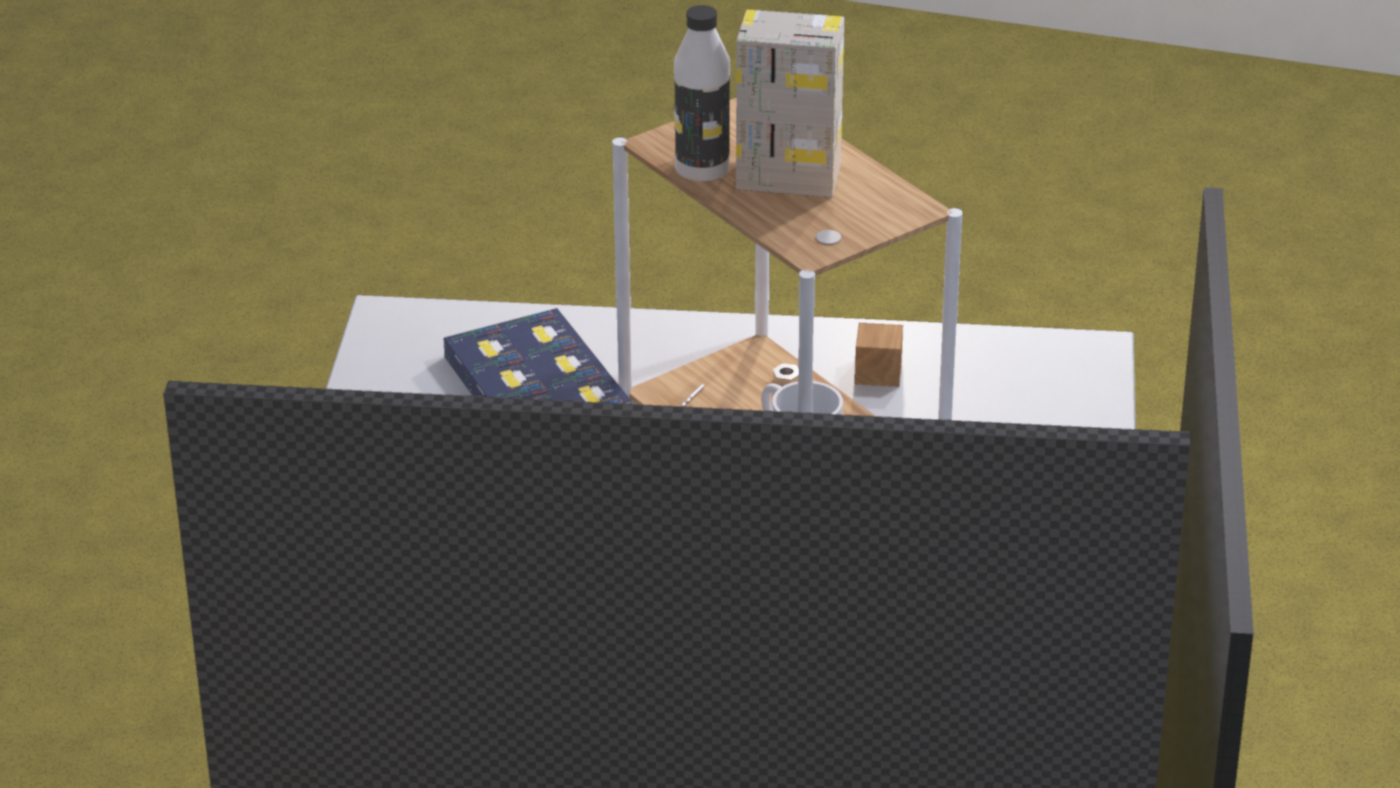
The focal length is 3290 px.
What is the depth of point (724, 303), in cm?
514.9
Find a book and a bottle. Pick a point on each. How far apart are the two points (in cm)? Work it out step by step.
Book: pixel (531, 361), depth ≈ 350.8 cm
Bottle: pixel (702, 99), depth ≈ 320.6 cm
Gap across the image ≈ 31.1 cm
Depth gap = 350.8 - 320.6 = 30.2 cm
Distance = √(gap across the image² + depth gap²) = √(31.1² + 30.2²) = 43.4 cm
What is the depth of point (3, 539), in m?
4.661
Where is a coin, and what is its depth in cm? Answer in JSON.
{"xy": [828, 237], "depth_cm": 316.9}
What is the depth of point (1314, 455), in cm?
481.1
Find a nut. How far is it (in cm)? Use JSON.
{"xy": [785, 374], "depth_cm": 351.4}
